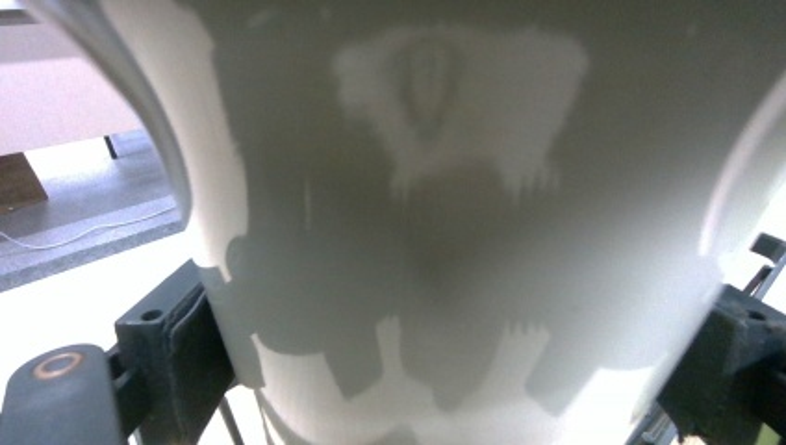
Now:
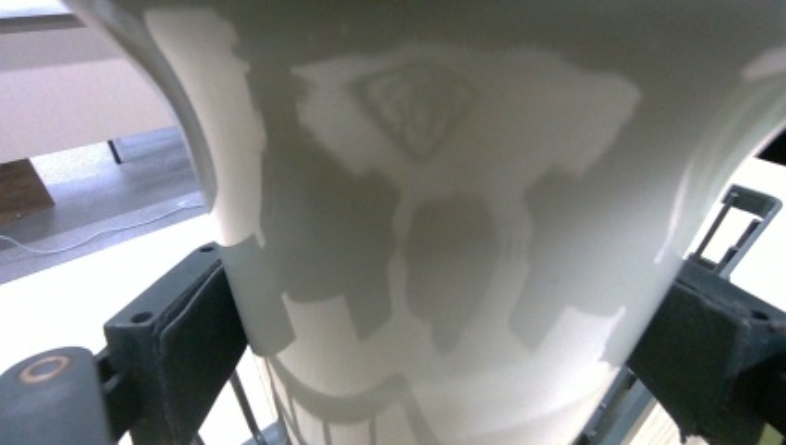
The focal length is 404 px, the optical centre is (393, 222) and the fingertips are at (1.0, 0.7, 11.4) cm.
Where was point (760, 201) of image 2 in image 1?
[774, 245]
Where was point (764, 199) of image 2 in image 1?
[777, 244]
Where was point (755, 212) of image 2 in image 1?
[768, 256]
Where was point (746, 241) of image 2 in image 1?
[757, 288]
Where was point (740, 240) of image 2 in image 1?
[750, 283]
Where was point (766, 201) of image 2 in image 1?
[778, 245]
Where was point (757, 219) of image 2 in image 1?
[768, 265]
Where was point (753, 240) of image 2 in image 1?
[765, 286]
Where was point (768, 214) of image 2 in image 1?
[780, 259]
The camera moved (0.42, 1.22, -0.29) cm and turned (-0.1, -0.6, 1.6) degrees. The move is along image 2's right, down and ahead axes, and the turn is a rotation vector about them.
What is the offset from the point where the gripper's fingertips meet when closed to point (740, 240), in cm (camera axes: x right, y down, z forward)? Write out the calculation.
Same point in image 1: (750, 283)
Lens distortion: small
Corrected for the turn = (750, 283) rotated by (0.1, 0.6, -1.6) degrees = (759, 273)
Parallax in y = 273 - 240 = 33 px
Pixels from centre = 273 - 222 = 51 px
Depth = (focal length × move down - pixels from centre × move ahead) / parallax = (404 × 1.22 - 51 × (-0.29)) / 33 = (492.88 - (-14.79)) / 33 = 507.67 / 33 = 15.4 cm
Right of the camera ≈ 13.4 cm
Down from the camera ≈ 0.7 cm
From the fingertips = (right, down, depth) - fingertips = (13.4, 0.7, 15.4) - (1.0, 0.7, 11.4) = (12.4, 0.0, 4.0) cm
Between the fingers? no
